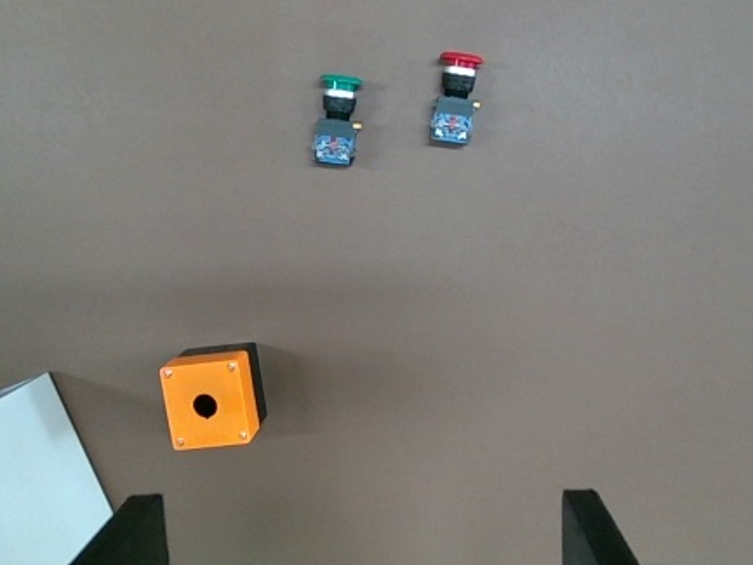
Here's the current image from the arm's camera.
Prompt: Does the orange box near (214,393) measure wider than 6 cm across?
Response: Yes

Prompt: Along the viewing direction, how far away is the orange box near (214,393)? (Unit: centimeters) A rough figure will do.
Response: Roughly 60 cm

